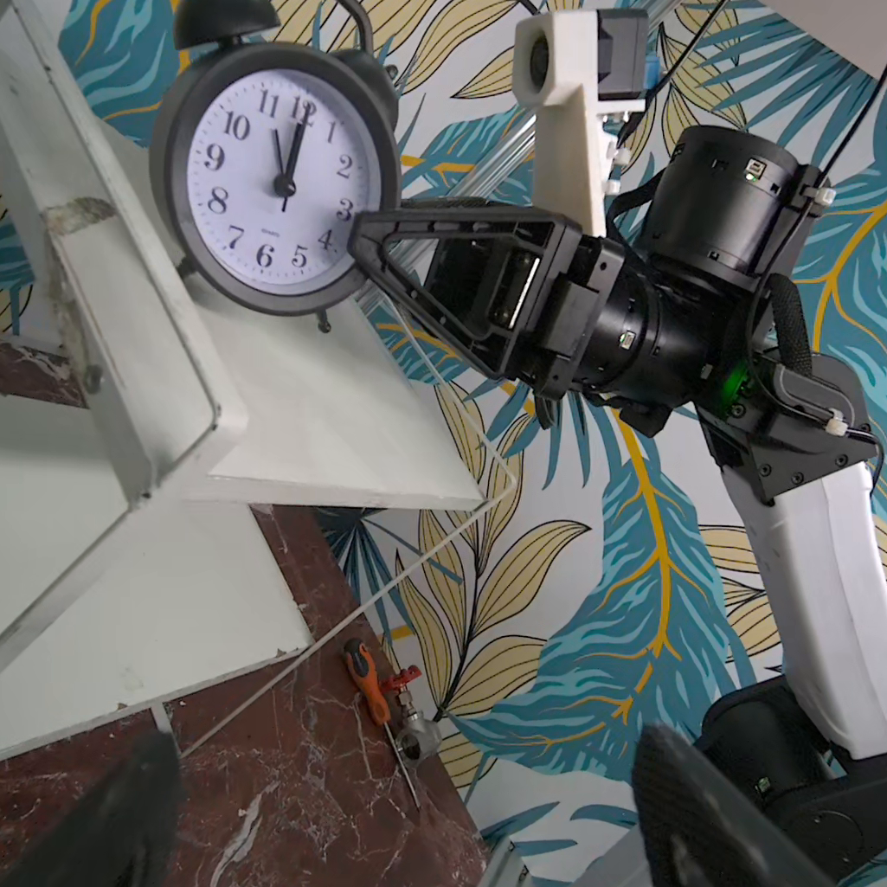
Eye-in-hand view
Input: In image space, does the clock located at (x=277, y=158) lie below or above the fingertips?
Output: Above.
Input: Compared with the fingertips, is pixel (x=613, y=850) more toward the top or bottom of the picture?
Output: Bottom.
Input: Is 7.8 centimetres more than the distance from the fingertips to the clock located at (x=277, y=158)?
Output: No.
